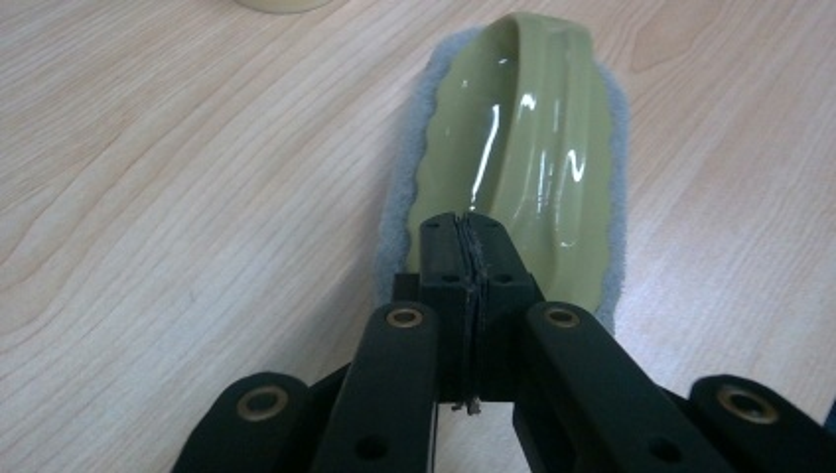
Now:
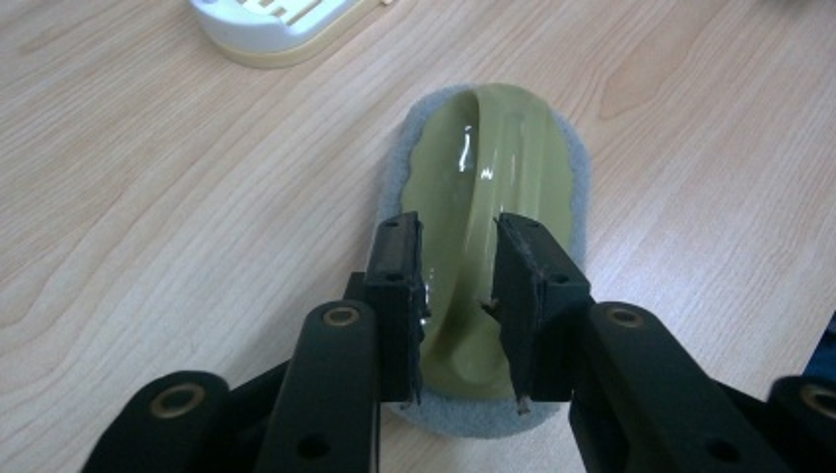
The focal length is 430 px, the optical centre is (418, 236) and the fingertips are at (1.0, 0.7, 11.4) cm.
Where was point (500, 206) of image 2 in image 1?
[542, 144]
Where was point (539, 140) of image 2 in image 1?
[585, 71]
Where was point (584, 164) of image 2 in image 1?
[622, 109]
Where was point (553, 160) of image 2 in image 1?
[595, 97]
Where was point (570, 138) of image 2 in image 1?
[606, 83]
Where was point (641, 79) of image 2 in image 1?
[674, 33]
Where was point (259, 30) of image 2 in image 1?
out of view
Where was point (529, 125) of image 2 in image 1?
[575, 52]
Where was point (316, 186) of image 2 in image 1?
[331, 130]
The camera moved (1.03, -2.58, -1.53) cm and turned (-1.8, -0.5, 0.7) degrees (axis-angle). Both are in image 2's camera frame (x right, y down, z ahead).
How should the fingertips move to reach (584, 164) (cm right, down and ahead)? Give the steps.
Same point in image 1: (622, 109)
Lens distortion: small
Corrected for the turn = (622, 109) rotated by (1.8, 0.5, -0.7) degrees = (627, 91)
Shift in y = 91 − 164 = -73 px
Pixels from centre = 91 − 236 = -145 px
Depth = (focal length × move down − pixels from centre × move ahead) / shift = (430 × (-2.58) − (-145) × (-1.53)) / (-73) = (-1109.4 − 221.85) / (-73) = -1331.25 / (-73) = 18.2 cm
Right of the camera = (x − centre x) × depth / focal length = (584 − 418) × 18.2 / 430 = 7.0 cm
Down from the camera = (y − centre y) × depth / focal length = (164 − 236) × 18.2 / 430 = -3.0 cm
Offset = (right, down, depth) − fingertips = (7.0, -3.0, 18.2) − (1.0, 0.7, 11.4) = (6.0, -3.7, 6.8) cm
Is that point where the fingertips would close? no
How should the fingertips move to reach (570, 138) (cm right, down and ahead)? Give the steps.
Same point in image 1: (606, 83)
Lens distortion: small
Corrected for the turn = (606, 83) rotated by (1.8, 0.5, -0.7) degrees = (611, 65)
Shift in y = 65 − 138 = -73 px
Pixels from centre = 65 − 236 = -171 px
Depth = (focal length × move down − pixels from centre × move ahead) / shift = (430 × (-2.58) − (-171) × (-1.53)) / (-73) = (-1109.4 − 261.63) / (-73) = -1371.03 / (-73) = 18.8 cm
Right of the camera = (x − centre x) × depth / focal length = (570 − 418) × 18.8 / 430 = 6.6 cm
Down from the camera = (y − centre y) × depth / focal length = (138 − 236) × 18.8 / 430 = -4.3 cm
Offset = (right, down, depth) − fingertips = (6.6, -4.3, 18.8) − (1.0, 0.7, 11.4) = (5.6, -5.0, 7.4) cm
Is that point where the fingertips would close? no
